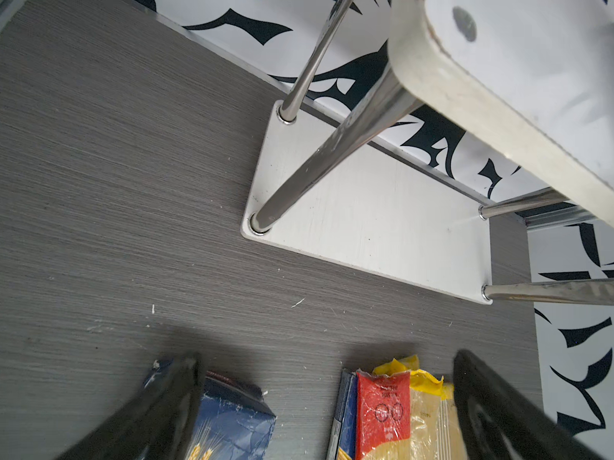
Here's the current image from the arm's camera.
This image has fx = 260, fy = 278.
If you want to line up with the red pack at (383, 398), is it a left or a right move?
Right.
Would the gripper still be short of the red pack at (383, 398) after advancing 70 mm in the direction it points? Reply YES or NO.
YES.
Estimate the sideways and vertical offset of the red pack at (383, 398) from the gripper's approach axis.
Right: 85 mm / down: 284 mm.
